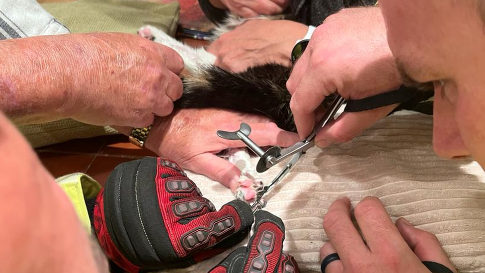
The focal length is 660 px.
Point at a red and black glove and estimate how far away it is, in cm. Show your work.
Position in the image: (162, 219)
Edges: (94, 207), (249, 230)
Size in pixels = sqrt((249 - 94)**2 + (230 - 207)**2) = 157 px
Real size ~ 13.6 cm
Distance from the camera = focal length * real size / size in pixels = 660 * 13.6 / 157 = 57.2 cm
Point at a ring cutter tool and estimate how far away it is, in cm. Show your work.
Position in the image: (309, 140)
Edges: (256, 167), (409, 87)
Size in pixels = sqrt((409 - 256)**2 + (167 - 87)**2) = 173 px
Real size ~ 16.0 cm
Distance from the camera = focal length * real size / size in pixels = 660 * 16.0 / 173 = 61.0 cm
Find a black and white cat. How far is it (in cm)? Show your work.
Position in the image: (233, 88)
Edges: (138, 32), (422, 100)
Size in pixels = sqrt((422 - 138)**2 + (100 - 32)**2) = 292 px
Real size ~ 31.7 cm
Distance from the camera = focal length * real size / size in pixels = 660 * 31.7 / 292 = 71.7 cm
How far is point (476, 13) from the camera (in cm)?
40.5
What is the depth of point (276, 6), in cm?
87.0
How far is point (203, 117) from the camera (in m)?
0.718
